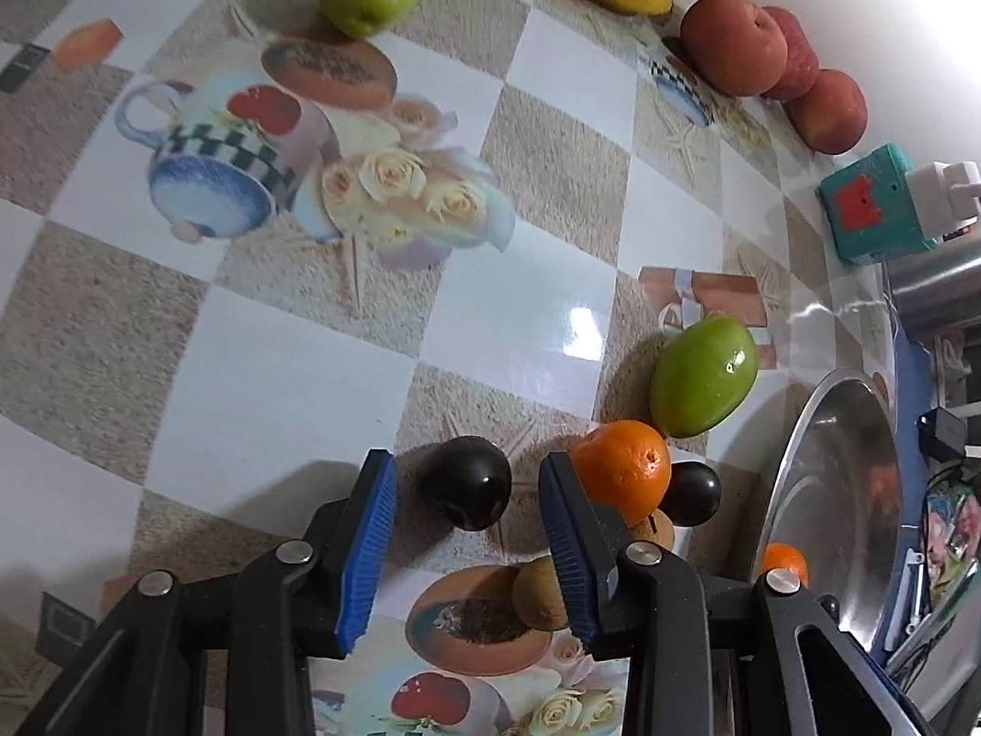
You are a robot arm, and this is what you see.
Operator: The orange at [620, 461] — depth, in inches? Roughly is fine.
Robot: 5 in from the camera.
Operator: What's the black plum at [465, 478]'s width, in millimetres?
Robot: Somewhere near 25 mm.
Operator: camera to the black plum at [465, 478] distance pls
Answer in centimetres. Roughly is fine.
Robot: Its depth is about 12 cm.
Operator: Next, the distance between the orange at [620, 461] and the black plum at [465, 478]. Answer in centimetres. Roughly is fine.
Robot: Approximately 5 cm.
